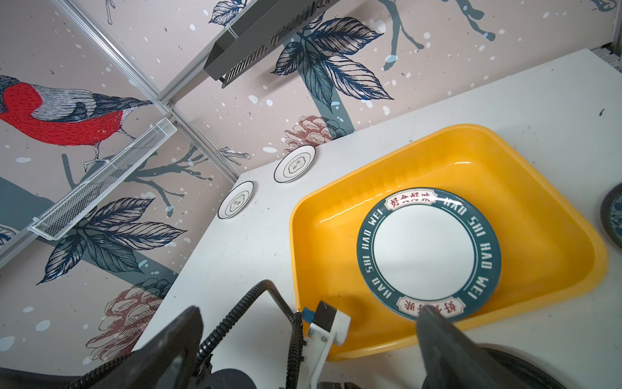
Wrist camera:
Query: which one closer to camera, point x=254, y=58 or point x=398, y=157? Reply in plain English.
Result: That's point x=398, y=157.
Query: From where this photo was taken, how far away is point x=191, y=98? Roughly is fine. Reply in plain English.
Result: About 84 cm from the camera.
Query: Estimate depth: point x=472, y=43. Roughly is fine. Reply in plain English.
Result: Looks like 51 cm.
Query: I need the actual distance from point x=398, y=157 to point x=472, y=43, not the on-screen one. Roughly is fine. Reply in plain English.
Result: Roughly 35 cm.
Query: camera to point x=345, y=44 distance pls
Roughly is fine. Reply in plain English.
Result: Its depth is about 58 cm.
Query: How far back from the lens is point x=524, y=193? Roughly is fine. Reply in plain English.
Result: Somewhere near 30 cm.
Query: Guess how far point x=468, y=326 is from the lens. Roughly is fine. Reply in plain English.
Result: I'd say 25 cm.
